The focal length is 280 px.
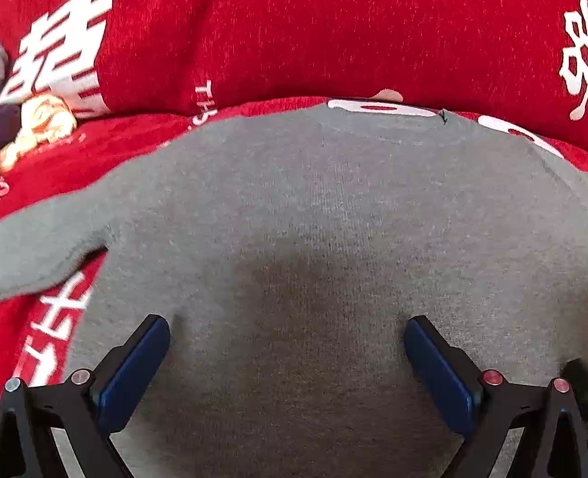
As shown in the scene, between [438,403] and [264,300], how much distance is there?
0.295 feet

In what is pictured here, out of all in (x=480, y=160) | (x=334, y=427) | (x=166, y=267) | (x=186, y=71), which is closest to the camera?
(x=334, y=427)

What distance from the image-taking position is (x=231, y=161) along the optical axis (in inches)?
8.20

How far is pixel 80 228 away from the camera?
0.611 ft

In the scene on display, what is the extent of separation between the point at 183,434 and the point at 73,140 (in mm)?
465

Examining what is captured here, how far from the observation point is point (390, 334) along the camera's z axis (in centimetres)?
11.9

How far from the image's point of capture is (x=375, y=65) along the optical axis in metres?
0.277

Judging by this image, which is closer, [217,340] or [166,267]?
[217,340]

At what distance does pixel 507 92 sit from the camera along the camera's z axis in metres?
0.246

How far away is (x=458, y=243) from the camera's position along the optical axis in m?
0.140

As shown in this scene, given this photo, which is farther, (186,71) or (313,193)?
(186,71)

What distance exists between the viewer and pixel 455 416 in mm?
62

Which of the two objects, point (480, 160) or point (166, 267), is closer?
point (166, 267)

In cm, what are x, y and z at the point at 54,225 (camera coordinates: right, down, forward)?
(-22.8, -1.2, 19.7)

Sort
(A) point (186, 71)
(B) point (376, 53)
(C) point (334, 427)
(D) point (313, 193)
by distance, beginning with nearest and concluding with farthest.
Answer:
1. (C) point (334, 427)
2. (D) point (313, 193)
3. (B) point (376, 53)
4. (A) point (186, 71)

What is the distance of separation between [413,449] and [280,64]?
374mm

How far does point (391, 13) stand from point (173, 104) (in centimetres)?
33.4

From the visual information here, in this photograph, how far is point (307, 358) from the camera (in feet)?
0.381

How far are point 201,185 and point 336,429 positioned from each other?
0.171 metres

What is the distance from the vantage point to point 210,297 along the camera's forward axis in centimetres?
13.5

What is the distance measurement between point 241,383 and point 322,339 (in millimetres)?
41

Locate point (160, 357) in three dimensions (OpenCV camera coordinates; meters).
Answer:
(-0.055, 0.049, 0.100)

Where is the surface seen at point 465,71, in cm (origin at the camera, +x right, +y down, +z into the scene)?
(20.9, -19.9, 24.8)
